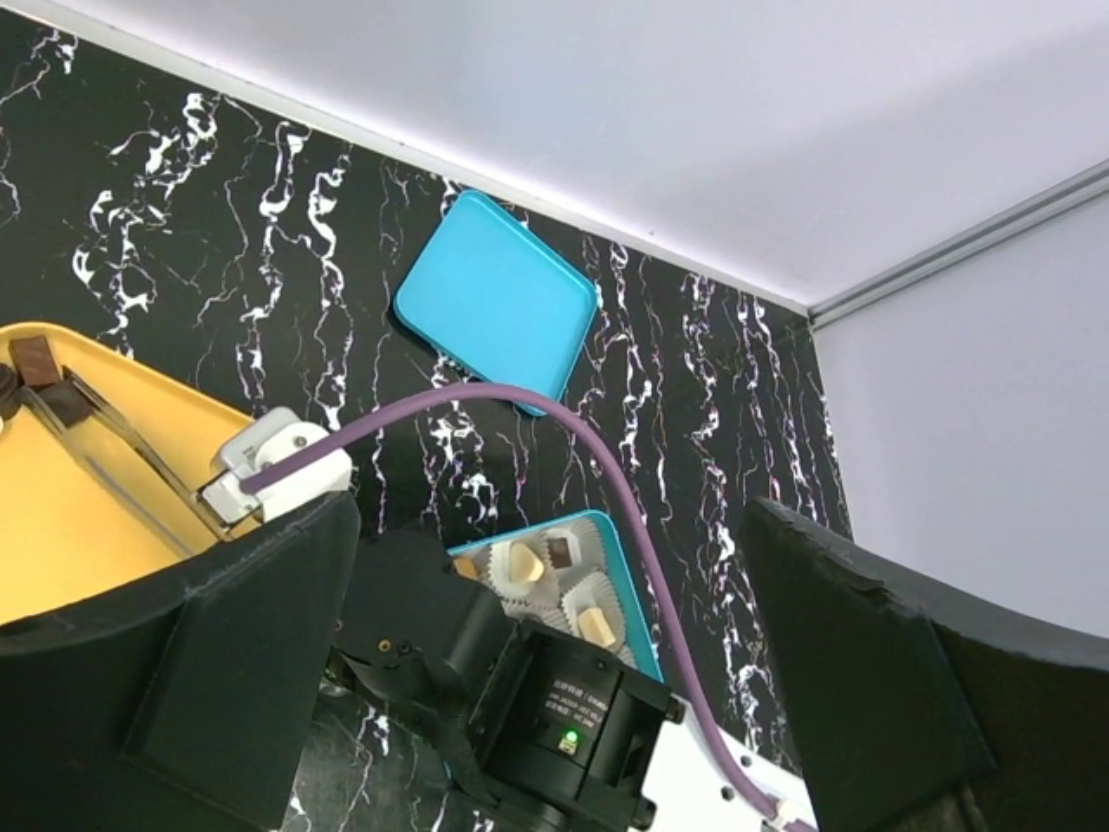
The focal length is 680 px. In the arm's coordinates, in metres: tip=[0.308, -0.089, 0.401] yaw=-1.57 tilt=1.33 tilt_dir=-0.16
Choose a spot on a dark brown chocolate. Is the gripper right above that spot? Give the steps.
Dark brown chocolate: at (32, 364)
Spot straight below the gripper: (212, 643)
Offset right in the picture ≈ -0.139 m
Offset up in the picture ≈ 0.155 m
Picture right, in the arm's axes = (cos(yaw), sin(yaw)) = (cos(-1.57), sin(-1.57)) = (0.001, -1.000)
Picture up, in the arm's axes = (-sin(yaw), cos(yaw)) = (1.000, 0.001)
Move = offset right × picture right + offset up × picture up = -0.139 × (0.001, -1.000) + 0.155 × (1.000, 0.001) = (0.155, 0.139) m
Target = tip + move = (0.308, -0.089) + (0.155, 0.139) = (0.463, 0.050) m
Distance to move = √(0.155² + 0.139²) = 0.208 m
Lined up (within 0.02 m)? 0.208 ≥ 0.02, so no
